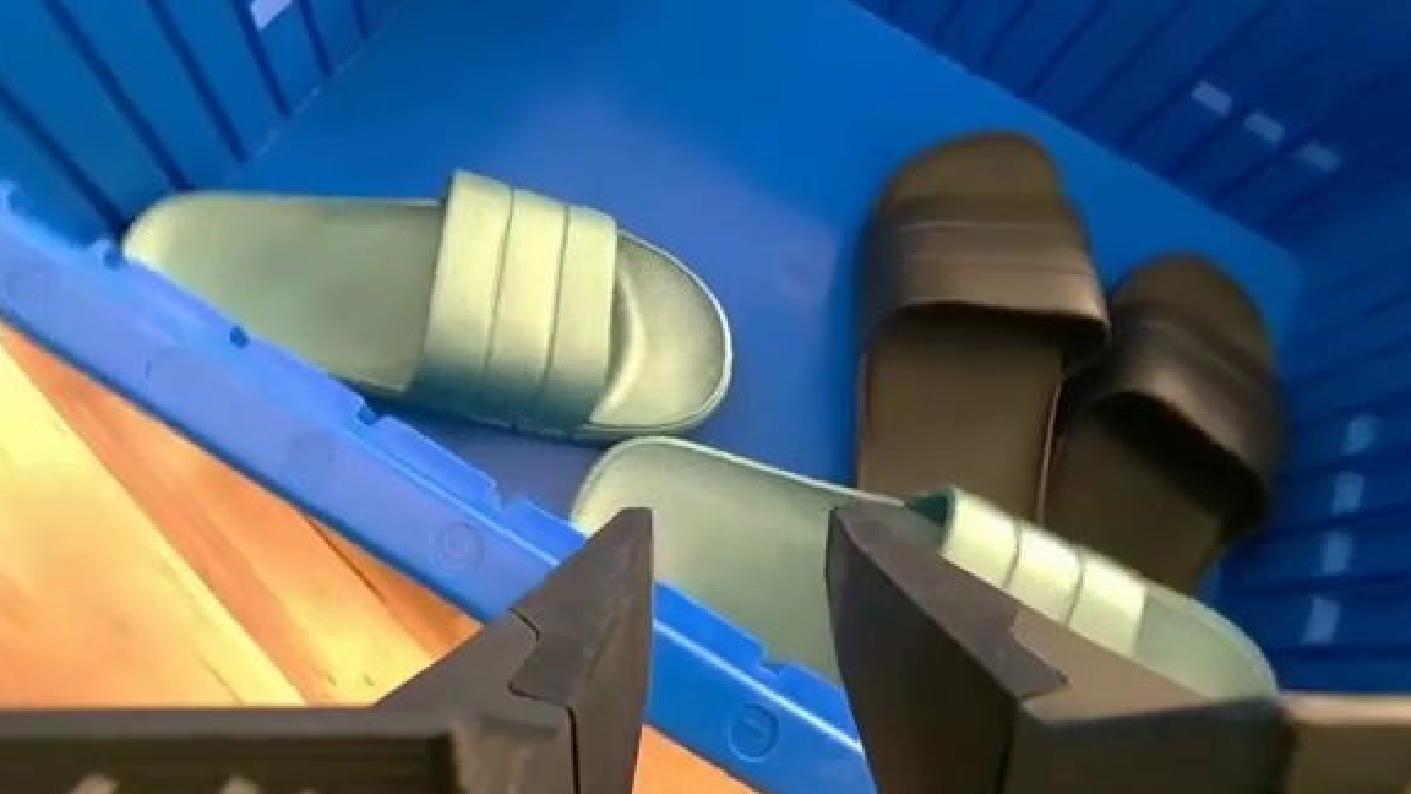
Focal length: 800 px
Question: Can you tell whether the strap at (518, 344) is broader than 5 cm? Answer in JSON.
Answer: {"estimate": true}

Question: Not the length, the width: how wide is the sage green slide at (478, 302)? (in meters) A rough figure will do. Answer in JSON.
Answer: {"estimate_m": 0.10}

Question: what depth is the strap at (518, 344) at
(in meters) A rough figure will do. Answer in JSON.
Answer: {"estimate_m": 0.32}

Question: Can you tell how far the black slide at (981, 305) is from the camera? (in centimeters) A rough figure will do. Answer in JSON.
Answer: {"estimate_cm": 35}

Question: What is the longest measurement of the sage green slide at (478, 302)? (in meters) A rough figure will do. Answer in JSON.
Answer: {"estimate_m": 0.25}

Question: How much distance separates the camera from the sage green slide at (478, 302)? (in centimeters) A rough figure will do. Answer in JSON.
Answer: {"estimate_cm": 32}

